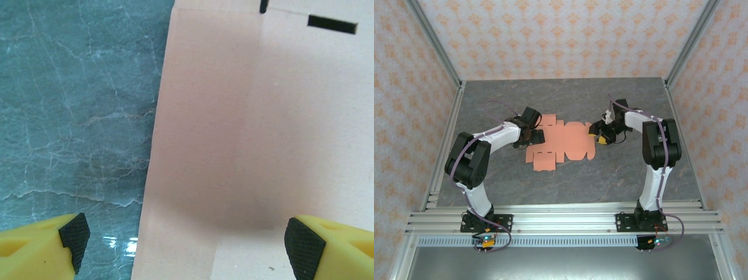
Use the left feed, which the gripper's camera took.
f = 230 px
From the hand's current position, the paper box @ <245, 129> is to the right.
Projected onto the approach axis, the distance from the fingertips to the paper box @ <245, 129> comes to 23 mm.
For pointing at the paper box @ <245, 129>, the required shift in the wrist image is up.
